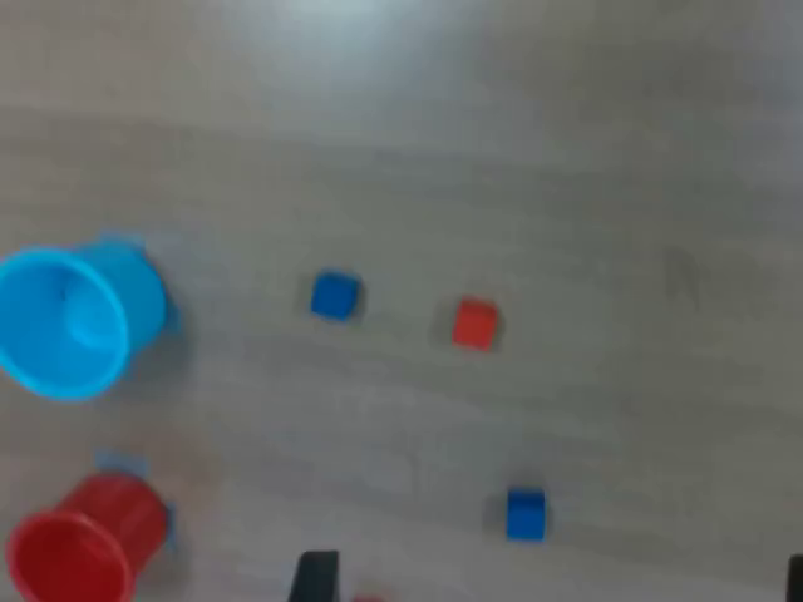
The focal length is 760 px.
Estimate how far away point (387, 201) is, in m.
0.504
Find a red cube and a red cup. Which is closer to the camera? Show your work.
Red cube: at (478, 314), depth ≈ 49.0 cm
Red cup: at (82, 551), depth ≈ 60.9 cm
Comparison: 49.0 < 60.9
Closer: red cube
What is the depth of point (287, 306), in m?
0.535
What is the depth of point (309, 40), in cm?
48.3
